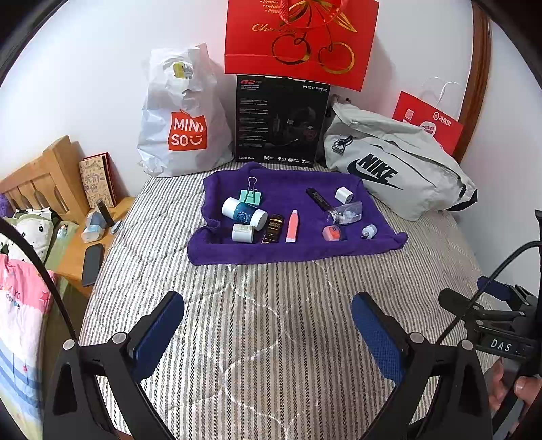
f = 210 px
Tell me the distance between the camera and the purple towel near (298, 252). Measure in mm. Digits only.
319

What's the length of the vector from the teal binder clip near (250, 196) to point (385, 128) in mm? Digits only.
356

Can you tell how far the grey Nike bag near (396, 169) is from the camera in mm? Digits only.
386

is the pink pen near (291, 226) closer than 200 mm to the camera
no

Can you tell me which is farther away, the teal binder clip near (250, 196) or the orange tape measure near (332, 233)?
teal binder clip

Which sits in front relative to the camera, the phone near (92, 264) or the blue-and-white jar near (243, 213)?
blue-and-white jar

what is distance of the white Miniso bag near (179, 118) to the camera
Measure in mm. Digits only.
350

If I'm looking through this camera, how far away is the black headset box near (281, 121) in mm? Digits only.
436

